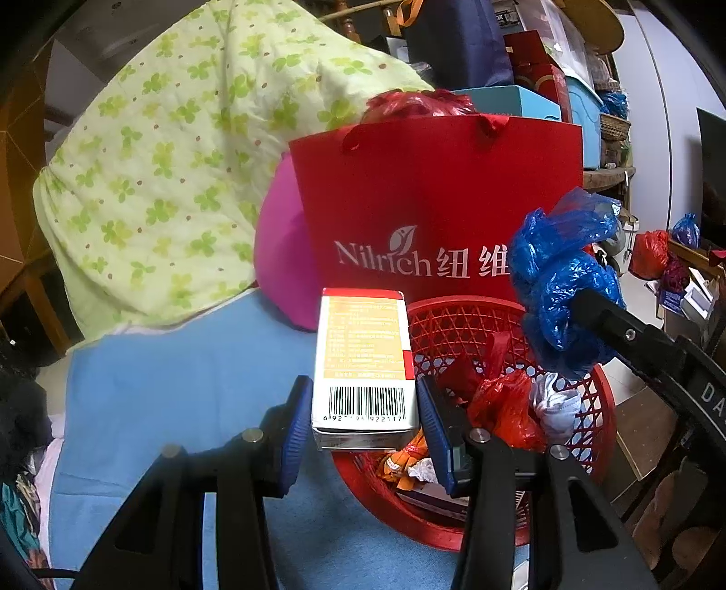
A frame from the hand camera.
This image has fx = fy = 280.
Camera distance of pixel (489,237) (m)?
0.261
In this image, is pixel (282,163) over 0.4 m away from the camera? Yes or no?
Yes.
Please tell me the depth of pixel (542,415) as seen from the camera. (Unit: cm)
20.6
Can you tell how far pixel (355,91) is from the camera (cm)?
48.0
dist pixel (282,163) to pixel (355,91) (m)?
0.268
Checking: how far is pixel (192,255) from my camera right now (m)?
0.832
